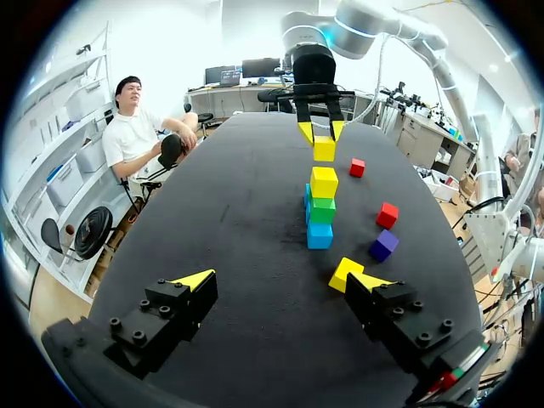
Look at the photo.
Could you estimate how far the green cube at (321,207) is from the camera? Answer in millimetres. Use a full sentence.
From where the picture was taken, the green cube at (321,207) is about 223 millimetres away.

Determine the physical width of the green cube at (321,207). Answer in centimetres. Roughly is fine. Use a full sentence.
The green cube at (321,207) has a width of 3 centimetres.

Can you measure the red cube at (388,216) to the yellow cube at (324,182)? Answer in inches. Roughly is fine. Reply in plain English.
Straight-line distance, the red cube at (388,216) to the yellow cube at (324,182): 6 inches.

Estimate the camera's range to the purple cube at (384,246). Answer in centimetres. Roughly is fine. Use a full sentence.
From the viewpoint of this photo, the purple cube at (384,246) is 22 centimetres away.

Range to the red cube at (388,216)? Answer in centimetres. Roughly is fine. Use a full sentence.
The distance between the lens and the red cube at (388,216) is 26 centimetres.

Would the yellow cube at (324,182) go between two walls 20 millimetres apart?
No

